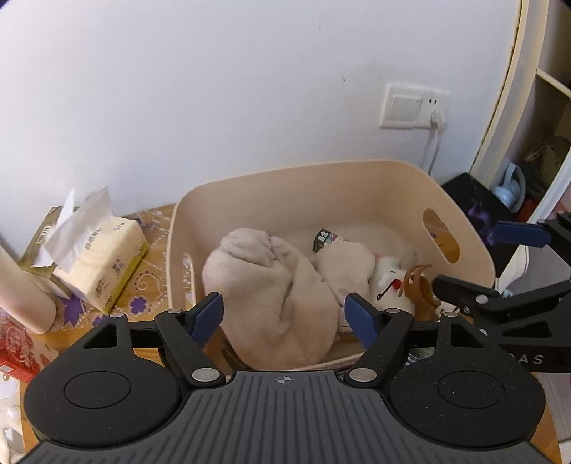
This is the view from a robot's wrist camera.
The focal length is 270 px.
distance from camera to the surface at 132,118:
0.297m
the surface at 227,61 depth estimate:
0.287m
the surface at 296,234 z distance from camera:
0.357m
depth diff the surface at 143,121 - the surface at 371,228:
-0.069m
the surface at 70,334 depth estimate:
0.257m
